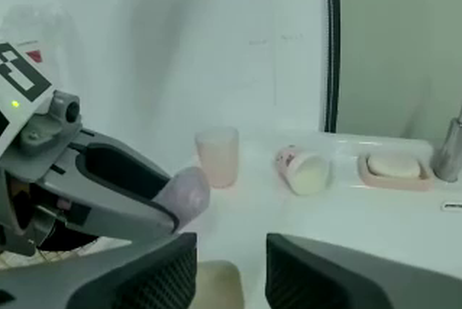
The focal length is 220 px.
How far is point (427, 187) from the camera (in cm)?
28.4
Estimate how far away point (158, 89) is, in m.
0.624
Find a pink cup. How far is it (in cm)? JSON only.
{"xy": [217, 144], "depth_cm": 35.3}
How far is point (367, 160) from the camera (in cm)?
36.1
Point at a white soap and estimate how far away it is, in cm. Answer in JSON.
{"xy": [385, 163], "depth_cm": 32.9}
